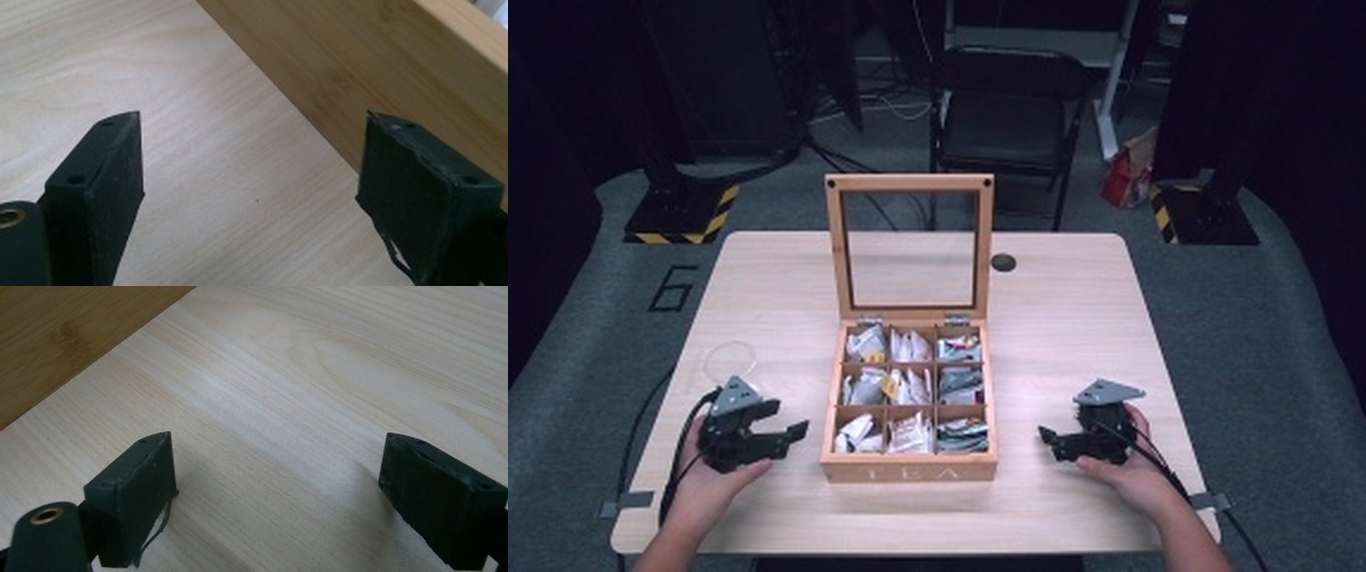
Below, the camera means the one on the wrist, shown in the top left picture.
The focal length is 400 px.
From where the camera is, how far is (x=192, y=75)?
17.6 cm

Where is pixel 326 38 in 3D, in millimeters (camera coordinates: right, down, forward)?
(25, -36, 140)

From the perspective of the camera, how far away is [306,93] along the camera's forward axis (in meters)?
0.165

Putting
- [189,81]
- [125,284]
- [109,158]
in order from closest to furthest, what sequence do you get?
[109,158], [125,284], [189,81]

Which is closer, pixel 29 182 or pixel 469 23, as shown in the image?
pixel 469 23

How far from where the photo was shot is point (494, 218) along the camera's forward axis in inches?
2.78

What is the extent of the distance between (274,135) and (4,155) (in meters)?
0.105

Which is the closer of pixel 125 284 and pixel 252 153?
pixel 125 284

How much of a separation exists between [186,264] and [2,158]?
79mm

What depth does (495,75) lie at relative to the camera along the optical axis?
10.2 centimetres

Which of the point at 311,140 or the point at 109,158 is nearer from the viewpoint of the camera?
the point at 109,158

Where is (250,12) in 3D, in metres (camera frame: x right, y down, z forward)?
(-0.002, -0.055, 0.166)

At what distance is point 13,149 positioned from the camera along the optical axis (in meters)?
0.145

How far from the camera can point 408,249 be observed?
0.081 metres

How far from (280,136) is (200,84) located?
0.042 meters

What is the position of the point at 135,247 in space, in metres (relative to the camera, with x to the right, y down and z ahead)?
(-0.041, 0.036, 0.136)

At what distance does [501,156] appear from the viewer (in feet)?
0.367

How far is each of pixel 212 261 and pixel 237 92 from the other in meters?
0.073

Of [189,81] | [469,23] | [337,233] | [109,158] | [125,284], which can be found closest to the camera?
[109,158]

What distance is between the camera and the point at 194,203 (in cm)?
14.7

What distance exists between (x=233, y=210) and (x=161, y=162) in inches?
1.31

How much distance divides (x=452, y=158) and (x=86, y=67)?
14.7 centimetres

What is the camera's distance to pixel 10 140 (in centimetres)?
14.6
